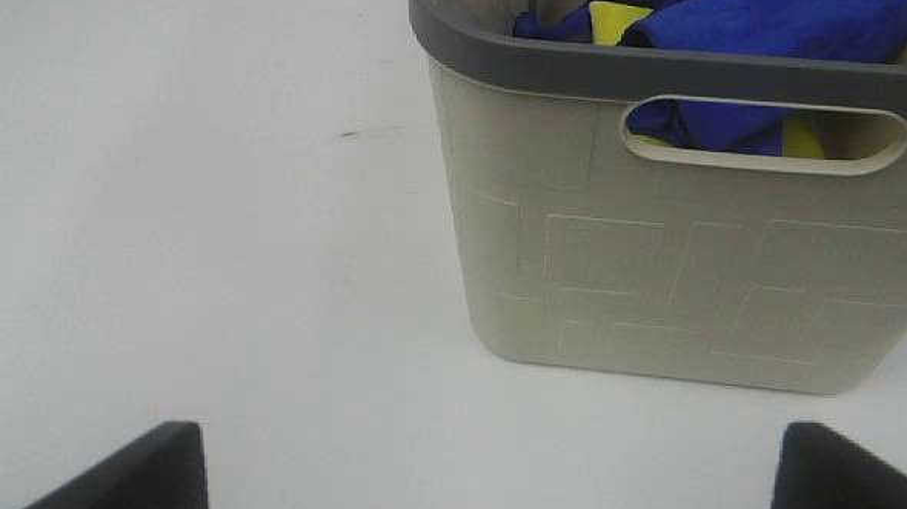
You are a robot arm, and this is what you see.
<question>Which way and how far, horizontally and vertically, to line the fingers up with the blue cloth at <769, 14> (cm)? No need to be exact. Say it as you would aloud.</question>
<answer>right by fifteen centimetres and up by six centimetres</answer>
<question>Along the approach axis, how far is the blue cloth at <769, 14> ahead of the jaws (cm)? No need to be exact. Say it as you would aloud.</question>
<answer>thirty-three centimetres</answer>
